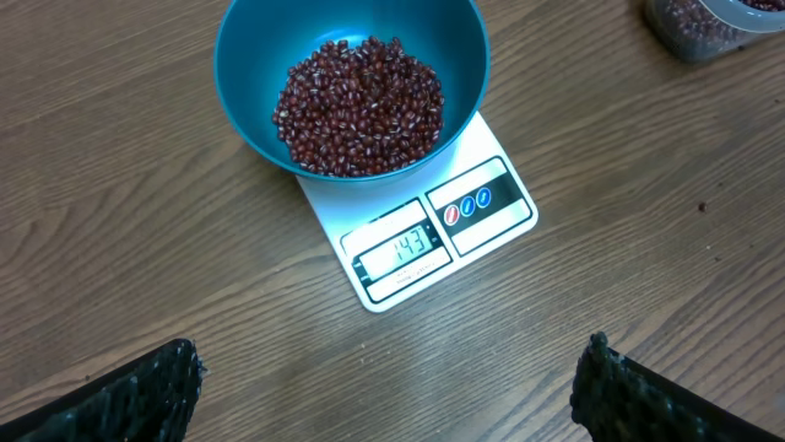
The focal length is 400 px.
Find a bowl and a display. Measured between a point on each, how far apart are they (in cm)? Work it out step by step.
Bowl: pixel (274, 31), depth ≈ 28.1 cm
Display: pixel (407, 246), depth ≈ 29.9 cm
Gap across the image ≈ 18.1 cm
Depth gap = 29.9 - 28.1 = 1.8 cm
Total distance = sqrt(gap across the image^2 + depth gap^2) = sqrt(18.1^2 + 1.8^2) = 18.2 cm
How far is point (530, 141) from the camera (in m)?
0.339
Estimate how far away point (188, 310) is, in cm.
30.0
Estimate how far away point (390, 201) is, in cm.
30.4
